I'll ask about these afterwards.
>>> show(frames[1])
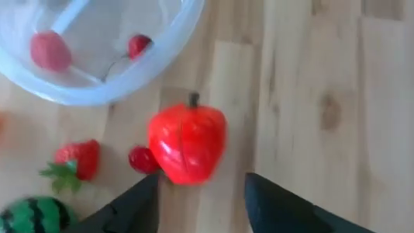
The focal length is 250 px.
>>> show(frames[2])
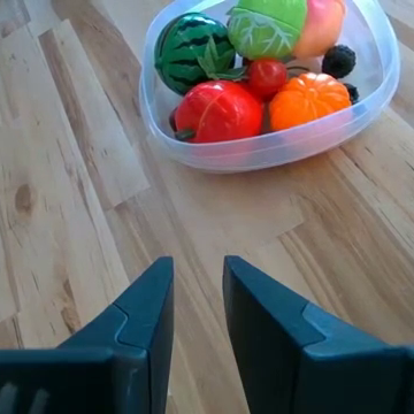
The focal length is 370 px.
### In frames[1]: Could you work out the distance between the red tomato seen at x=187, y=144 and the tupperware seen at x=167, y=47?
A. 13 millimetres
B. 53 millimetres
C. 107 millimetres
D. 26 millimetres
C.

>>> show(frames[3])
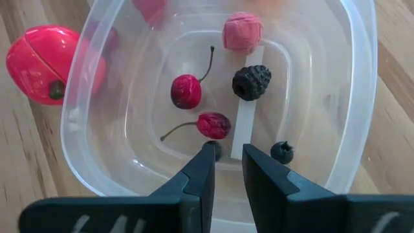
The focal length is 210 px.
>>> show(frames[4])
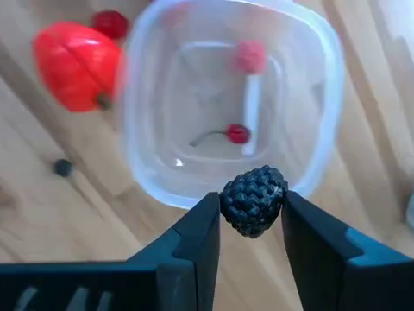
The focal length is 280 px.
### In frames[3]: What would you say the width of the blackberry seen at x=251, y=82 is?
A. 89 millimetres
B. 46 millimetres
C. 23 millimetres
C.

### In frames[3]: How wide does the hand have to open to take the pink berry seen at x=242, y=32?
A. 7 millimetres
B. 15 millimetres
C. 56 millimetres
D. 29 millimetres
D.

